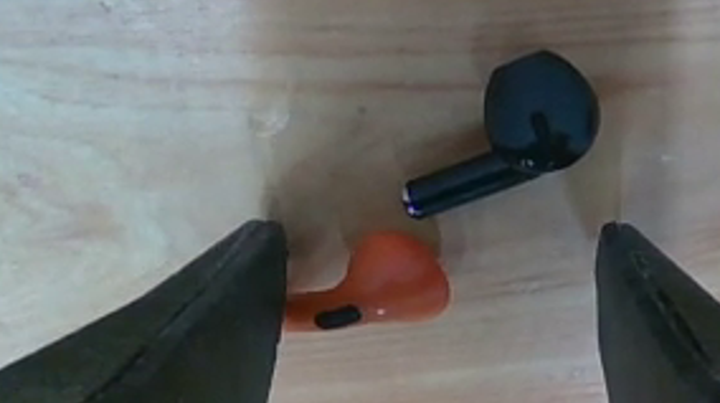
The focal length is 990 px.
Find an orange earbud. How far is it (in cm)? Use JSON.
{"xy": [368, 282], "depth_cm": 14.8}
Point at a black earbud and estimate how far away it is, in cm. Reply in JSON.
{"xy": [510, 130], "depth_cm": 13.4}
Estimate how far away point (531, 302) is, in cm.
16.0
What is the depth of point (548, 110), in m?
0.13
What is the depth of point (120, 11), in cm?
13.3
